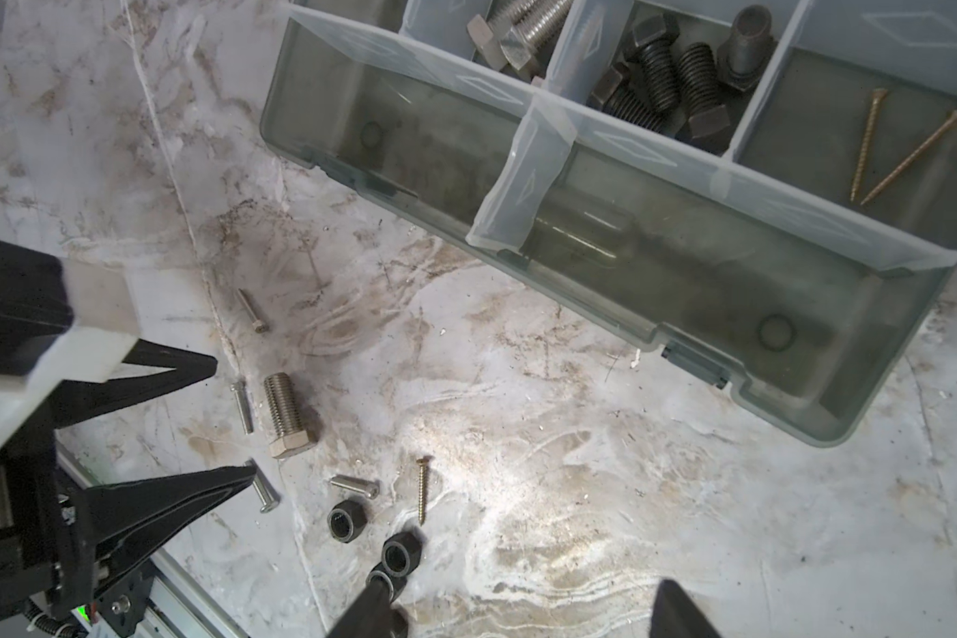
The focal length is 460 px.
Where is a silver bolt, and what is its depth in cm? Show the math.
Pixel: (237, 386)
Endpoints: (236, 381), (252, 432)
Size in the image = √((252 - 236)² + (432 - 381)²) = 53 px
Physical size ≈ 3.5 cm
Distance = focal length · physical size / size in the image = 460 · 3.5 / 53 = 30.4 cm
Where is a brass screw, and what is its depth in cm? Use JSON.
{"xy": [879, 93], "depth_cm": 17.9}
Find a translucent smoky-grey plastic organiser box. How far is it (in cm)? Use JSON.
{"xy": [692, 247], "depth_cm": 21.3}
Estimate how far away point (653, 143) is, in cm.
16.7
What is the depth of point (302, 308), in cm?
30.2
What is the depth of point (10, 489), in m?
0.181
